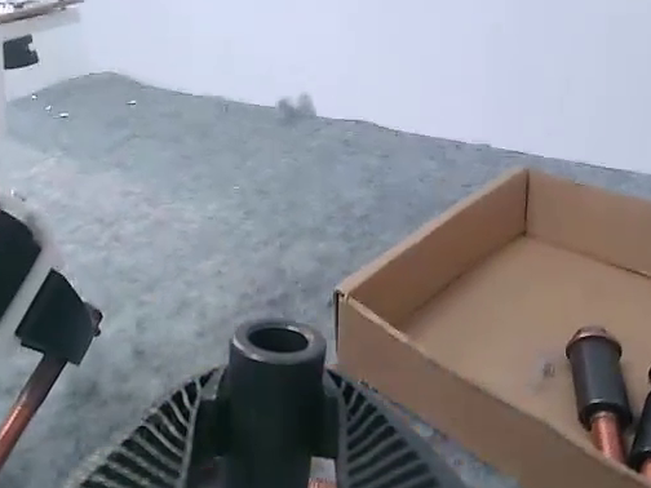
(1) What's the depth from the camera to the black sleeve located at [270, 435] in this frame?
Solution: 0.107 meters
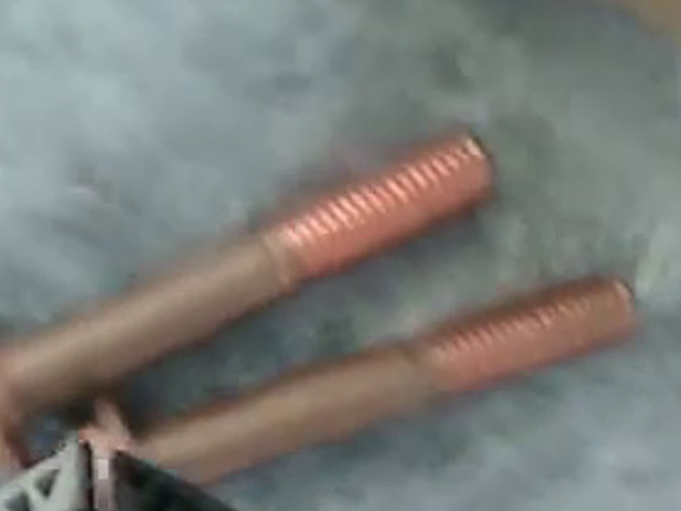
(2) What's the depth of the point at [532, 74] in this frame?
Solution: 0.141 meters
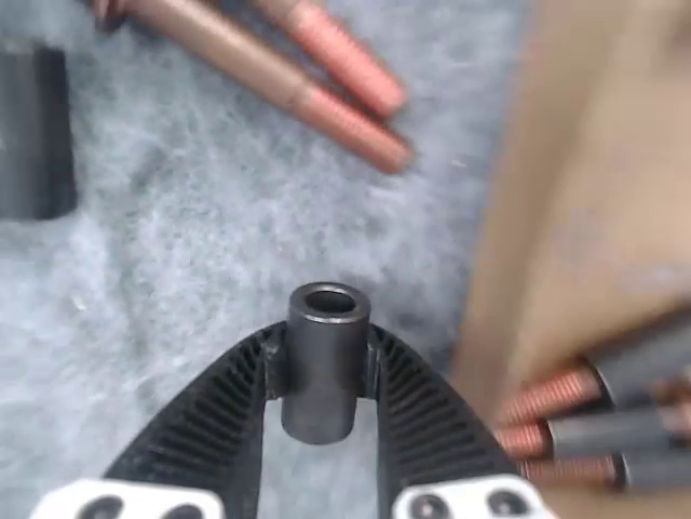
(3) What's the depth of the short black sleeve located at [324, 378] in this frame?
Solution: 0.109 meters
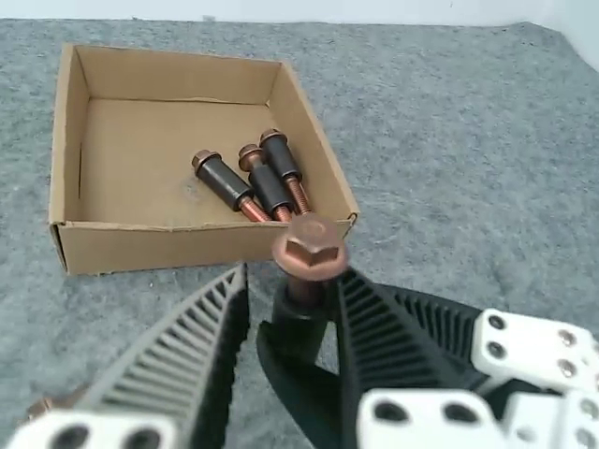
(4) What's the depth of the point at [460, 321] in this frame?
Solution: 0.125 meters
